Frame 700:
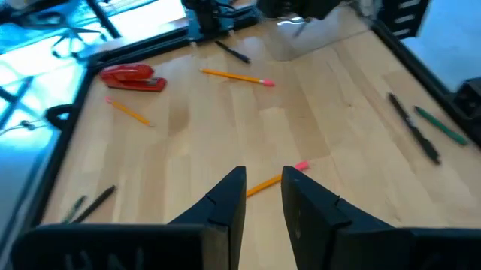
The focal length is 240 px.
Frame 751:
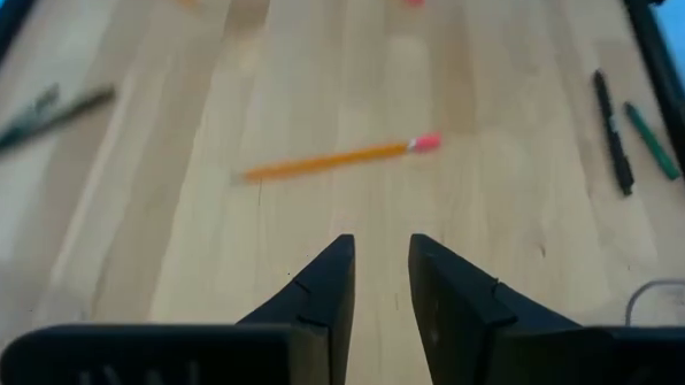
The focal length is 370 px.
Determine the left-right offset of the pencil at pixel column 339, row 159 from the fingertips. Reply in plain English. For the fingers to line up with the pencil at pixel column 339, row 159, the hand should shift 19 mm left.
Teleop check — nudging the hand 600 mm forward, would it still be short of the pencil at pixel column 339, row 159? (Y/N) N
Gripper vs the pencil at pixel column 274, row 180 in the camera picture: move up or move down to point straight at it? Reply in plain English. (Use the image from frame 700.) For the jaws to point directly at the pencil at pixel column 274, row 180, the camera frame direction is down.
